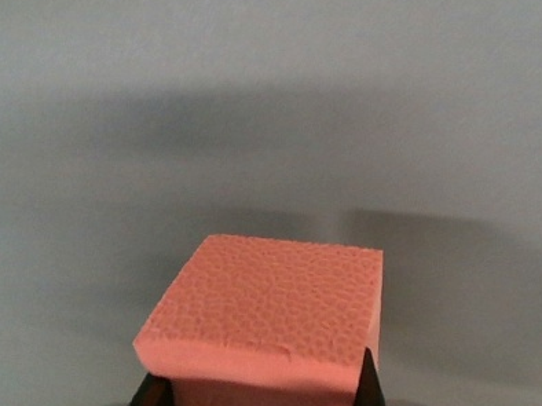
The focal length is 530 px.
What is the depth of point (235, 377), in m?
0.130
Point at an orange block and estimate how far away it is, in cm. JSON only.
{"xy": [259, 335], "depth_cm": 13.1}
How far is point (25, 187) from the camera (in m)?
0.290
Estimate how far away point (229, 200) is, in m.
0.252
